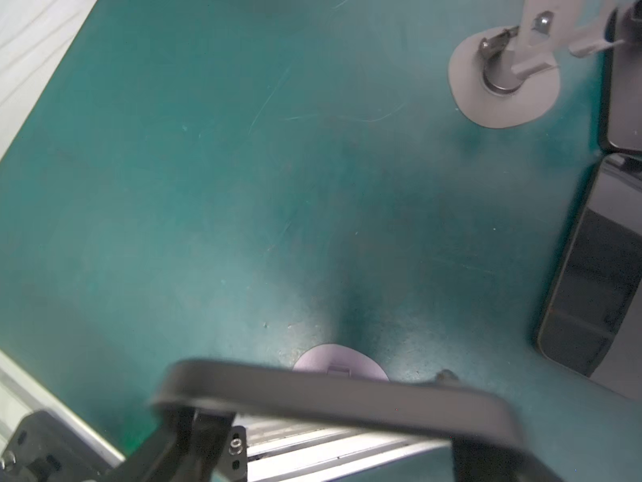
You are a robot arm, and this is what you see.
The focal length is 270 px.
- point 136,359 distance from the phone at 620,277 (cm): 37.4
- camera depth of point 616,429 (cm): 17.6
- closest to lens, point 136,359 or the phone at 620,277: phone at 620,277
